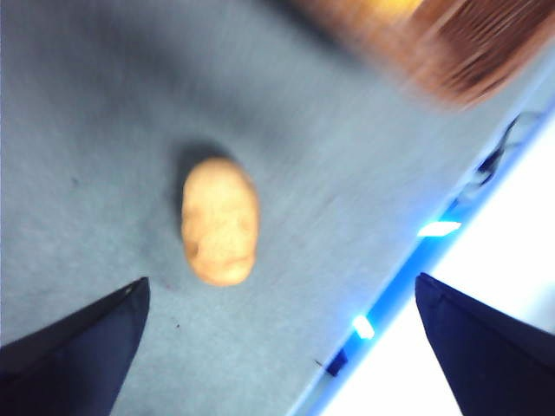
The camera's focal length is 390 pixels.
Of the potato at (218, 221) and the blue-lit strip at (408, 277), the one with the larger depth is the blue-lit strip.
The scene depth at pixel (313, 267) is 14 inches.
In camera coordinates, pixel (103, 155) has a depth of 13 inches.
The distance from the camera to pixel (196, 384) comes out to 13 inches.
The estimated depth of pixel (40, 304) from the camera is 13 inches.
The Euclidean distance from the blue-lit strip at (408, 277) to the potato at (218, 221) measures 7 inches.
The straight-line distance between pixel (55, 246) and pixel (313, 267) is 9 inches.
